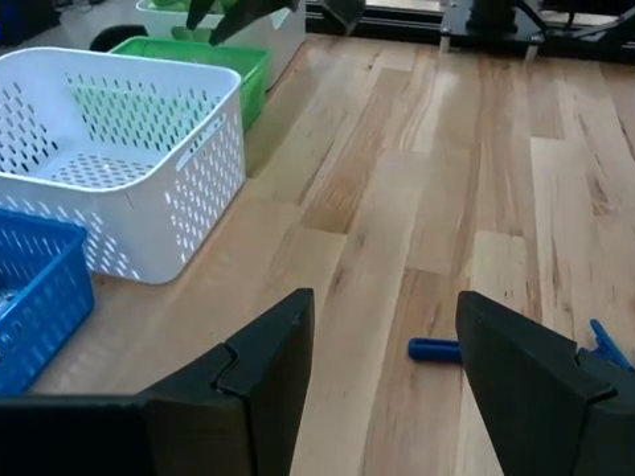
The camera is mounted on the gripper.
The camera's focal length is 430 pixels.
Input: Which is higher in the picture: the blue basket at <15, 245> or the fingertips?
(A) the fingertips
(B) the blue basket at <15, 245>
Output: B
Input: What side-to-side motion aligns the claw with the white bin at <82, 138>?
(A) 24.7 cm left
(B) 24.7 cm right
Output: A
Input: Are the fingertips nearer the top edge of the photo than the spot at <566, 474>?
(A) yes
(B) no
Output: A
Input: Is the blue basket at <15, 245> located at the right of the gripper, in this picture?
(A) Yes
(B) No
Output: B
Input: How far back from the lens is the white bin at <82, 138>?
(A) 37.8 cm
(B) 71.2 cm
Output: A
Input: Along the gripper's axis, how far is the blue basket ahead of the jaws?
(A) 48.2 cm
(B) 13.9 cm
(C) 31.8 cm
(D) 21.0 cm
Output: B
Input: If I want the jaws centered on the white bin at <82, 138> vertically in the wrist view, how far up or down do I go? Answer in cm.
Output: 1.3 cm up.
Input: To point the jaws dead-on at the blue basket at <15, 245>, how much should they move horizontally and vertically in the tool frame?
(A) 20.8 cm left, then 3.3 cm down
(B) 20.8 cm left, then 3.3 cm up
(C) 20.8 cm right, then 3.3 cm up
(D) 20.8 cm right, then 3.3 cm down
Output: A
